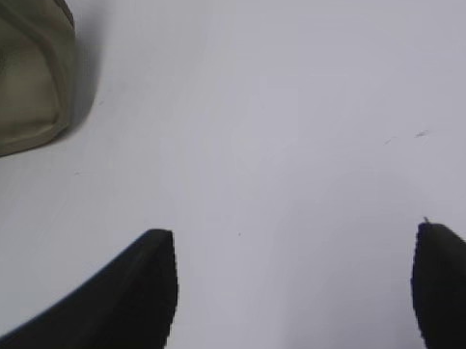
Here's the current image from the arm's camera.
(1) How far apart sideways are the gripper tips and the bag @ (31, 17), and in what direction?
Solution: Left by 18.2cm
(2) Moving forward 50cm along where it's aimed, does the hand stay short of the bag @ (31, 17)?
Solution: Nope
